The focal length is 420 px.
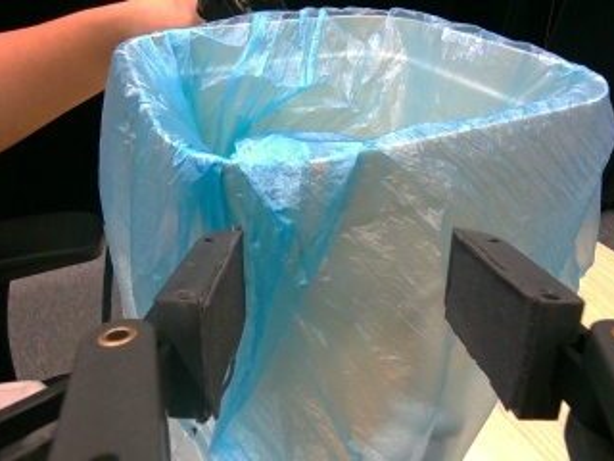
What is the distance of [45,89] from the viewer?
37.4 centimetres

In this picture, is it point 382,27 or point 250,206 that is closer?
point 250,206

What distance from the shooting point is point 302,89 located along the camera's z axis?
24.9 cm

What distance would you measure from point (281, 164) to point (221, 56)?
160 mm

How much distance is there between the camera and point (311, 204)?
106mm

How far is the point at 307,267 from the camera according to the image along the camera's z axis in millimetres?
116

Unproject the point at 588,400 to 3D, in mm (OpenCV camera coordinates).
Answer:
(44, 26, 64)

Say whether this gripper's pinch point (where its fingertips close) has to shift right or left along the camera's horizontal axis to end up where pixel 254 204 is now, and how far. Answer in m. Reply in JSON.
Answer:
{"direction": "left", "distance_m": 0.023}

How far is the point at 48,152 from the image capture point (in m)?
1.191

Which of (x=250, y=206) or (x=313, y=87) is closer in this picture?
(x=250, y=206)

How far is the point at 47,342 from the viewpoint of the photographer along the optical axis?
3.905 ft

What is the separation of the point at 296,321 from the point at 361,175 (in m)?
0.046

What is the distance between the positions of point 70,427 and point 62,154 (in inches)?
53.90

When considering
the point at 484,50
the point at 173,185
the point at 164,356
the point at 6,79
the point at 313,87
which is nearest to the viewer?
the point at 164,356

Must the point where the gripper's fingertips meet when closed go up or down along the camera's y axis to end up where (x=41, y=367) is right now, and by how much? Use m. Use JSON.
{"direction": "down", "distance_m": 0.365}

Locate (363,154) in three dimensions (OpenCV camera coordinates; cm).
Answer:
(1.4, -1.9, 10.6)

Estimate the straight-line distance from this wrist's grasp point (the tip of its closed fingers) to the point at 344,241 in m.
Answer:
0.005

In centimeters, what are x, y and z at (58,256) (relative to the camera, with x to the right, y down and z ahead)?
(-26.4, 2.8, 44.3)

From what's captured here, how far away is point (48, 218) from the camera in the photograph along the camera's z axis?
488 millimetres

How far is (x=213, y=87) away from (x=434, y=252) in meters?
0.175

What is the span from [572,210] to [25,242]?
501mm

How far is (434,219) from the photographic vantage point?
117mm

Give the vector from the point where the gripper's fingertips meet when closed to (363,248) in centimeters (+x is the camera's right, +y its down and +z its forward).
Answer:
(0.6, -0.1, 0.6)

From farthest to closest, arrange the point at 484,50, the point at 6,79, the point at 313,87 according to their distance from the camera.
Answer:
the point at 6,79
the point at 313,87
the point at 484,50

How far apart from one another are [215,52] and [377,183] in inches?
6.46

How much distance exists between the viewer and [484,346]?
0.085 meters

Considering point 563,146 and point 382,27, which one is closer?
point 563,146
